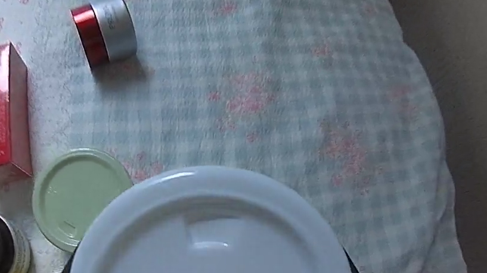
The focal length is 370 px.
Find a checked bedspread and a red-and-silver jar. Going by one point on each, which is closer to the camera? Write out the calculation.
Checked bedspread: pixel (267, 39), depth ≈ 30.9 cm
Red-and-silver jar: pixel (106, 30), depth ≈ 25.4 cm
Comparison: 25.4 < 30.9
Closer to the camera: red-and-silver jar
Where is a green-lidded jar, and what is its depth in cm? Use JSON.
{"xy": [79, 197], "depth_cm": 22.0}
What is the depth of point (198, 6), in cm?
31.6
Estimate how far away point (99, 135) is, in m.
0.27
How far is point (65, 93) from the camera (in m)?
0.28
